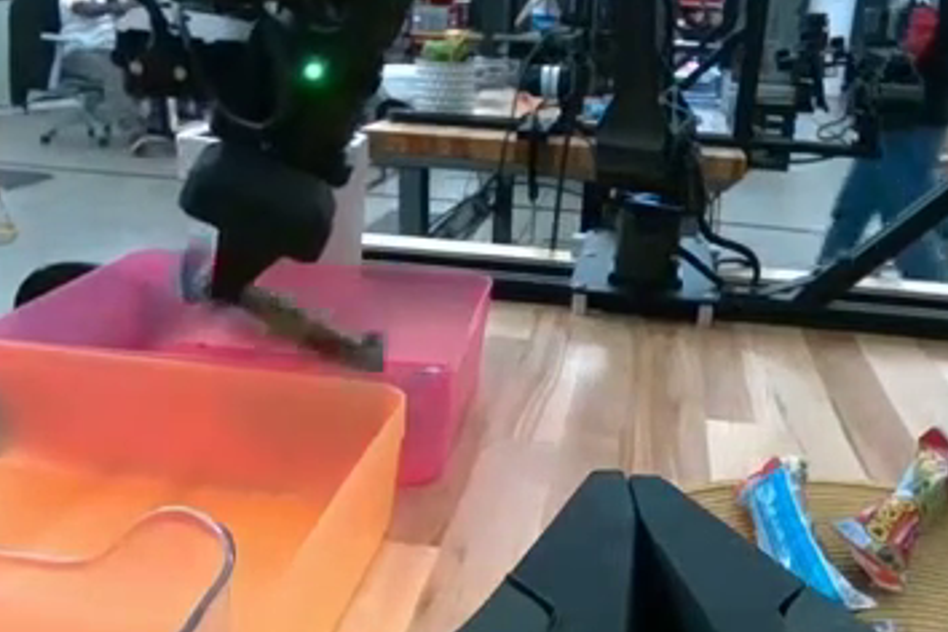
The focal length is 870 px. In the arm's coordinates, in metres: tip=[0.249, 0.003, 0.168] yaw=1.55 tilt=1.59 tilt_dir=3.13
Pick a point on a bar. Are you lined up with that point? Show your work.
Bar: at (309, 330)
Where the gripper would land if lowered straight down: below the picture
Gap right in the picture ≈ -0.146 m
Gap up in the picture ≈ 0.358 m
Picture right, in the arm's axes = (cos(yaw), sin(yaw)) = (cos(1.55), sin(1.55)) = (0.021, 1.000)
Picture up, in the arm's axes = (-sin(yaw), cos(yaw)) = (-1.000, 0.021)
Move = gap right * picture right + gap up * picture up = -0.146 * (0.021, 1.000) + 0.358 * (-1.000, 0.021) = (-0.361, -0.138) m
Target = tip + move = (0.249, 0.003) + (-0.361, -0.138) = (-0.112, -0.135) m
Length of the move = sqrt((-0.361)^2 + (-0.138)^2) = 0.386 m
Lined up (within 0.02 m)? 0.386 >= 0.02, so no
